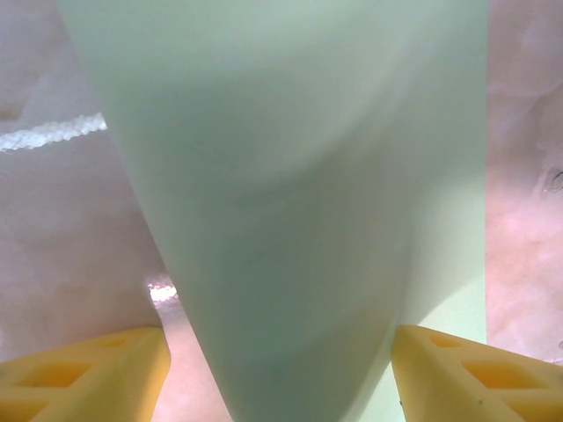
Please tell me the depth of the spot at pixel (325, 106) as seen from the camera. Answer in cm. Roughly 8 cm
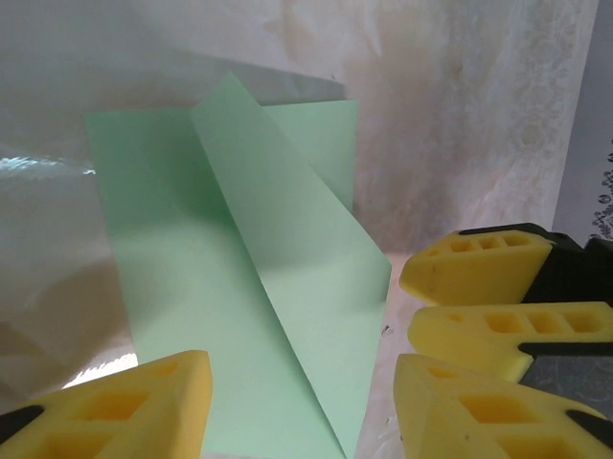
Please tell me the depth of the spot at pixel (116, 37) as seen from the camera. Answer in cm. Roughly 8 cm
